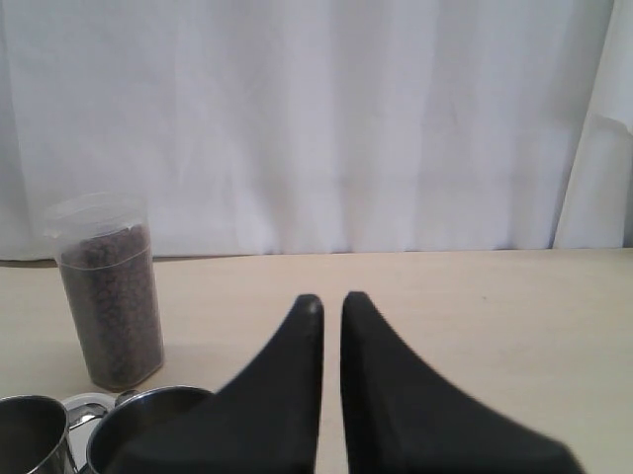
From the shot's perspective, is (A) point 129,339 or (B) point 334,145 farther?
(B) point 334,145

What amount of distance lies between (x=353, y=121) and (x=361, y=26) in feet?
0.394

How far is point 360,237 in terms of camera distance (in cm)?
72.9

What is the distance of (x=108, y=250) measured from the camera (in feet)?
1.347

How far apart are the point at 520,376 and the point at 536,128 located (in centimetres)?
35.3

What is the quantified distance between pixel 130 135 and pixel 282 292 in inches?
11.94

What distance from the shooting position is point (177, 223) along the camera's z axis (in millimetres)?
724

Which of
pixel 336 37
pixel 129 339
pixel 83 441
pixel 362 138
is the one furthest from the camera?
pixel 362 138

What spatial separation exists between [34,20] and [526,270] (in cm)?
72.1

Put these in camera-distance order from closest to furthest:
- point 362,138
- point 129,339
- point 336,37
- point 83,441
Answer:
point 83,441
point 129,339
point 336,37
point 362,138

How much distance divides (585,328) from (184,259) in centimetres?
53.1

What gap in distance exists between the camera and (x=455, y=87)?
642mm

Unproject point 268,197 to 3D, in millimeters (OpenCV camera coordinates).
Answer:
(-69, -31, 706)

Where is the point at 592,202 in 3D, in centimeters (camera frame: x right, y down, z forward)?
(39.9, -2.2, 70.8)

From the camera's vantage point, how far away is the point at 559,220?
720mm

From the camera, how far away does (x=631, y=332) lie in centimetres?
53.2

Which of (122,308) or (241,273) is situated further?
(241,273)

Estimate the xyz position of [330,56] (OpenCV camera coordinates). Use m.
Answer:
(0.019, -0.208, 0.629)

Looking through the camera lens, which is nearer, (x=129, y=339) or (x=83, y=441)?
(x=83, y=441)

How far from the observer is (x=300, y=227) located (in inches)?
28.50

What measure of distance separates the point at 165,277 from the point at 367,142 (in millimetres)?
336

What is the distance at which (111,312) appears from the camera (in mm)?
431

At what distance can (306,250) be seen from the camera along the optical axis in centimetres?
73.7
